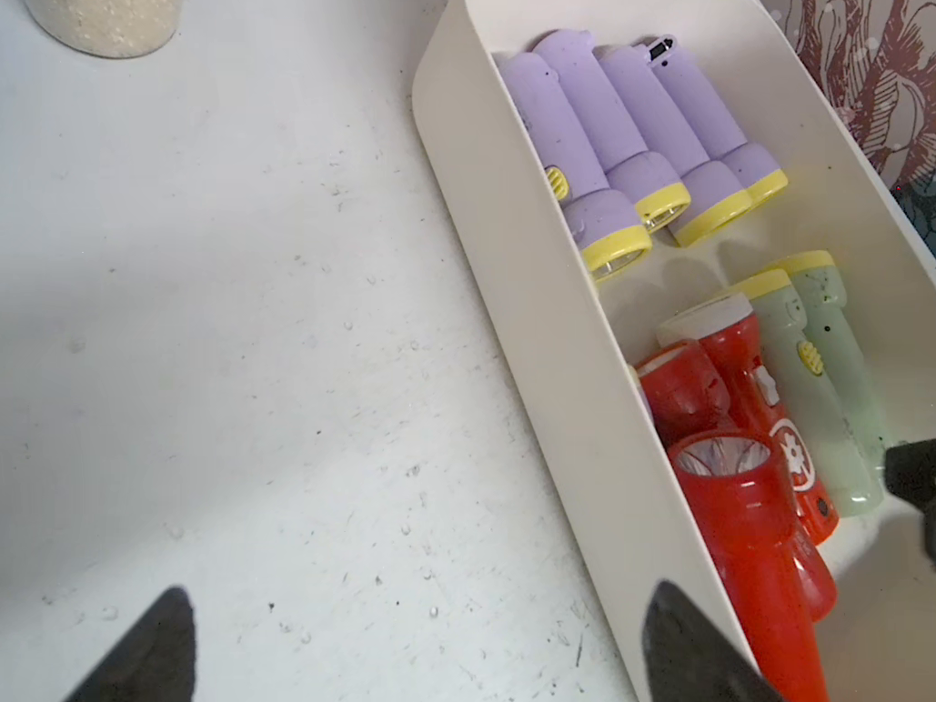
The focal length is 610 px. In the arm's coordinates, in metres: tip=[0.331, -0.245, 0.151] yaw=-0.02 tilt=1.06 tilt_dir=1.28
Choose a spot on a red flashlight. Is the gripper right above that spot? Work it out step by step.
Red flashlight: pixel (732, 484)
Where the gripper would land: (238, 626)
Gap right in the image ≈ 0.171 m
Gap up in the image ≈ 0.045 m
Image right, in the arm's axes = (cos(yaw), sin(yaw)) = (cos(-0.02), sin(-0.02)) = (1.000, -0.020)
Image up, in the arm's axes = (-sin(yaw), cos(yaw)) = (0.020, 1.000)
Move = gap right × image right + gap up × image up = 0.171 × (1.000, -0.020) + 0.045 × (0.020, 1.000) = (0.172, 0.042) m
New position = tip + move = (0.331, -0.245) + (0.172, 0.042) = (0.503, -0.203) m
Length of the move = √(0.172² + 0.042²) = 0.177 m
Lined up (within 0.02 m)? 0.177 ≥ 0.02, so no
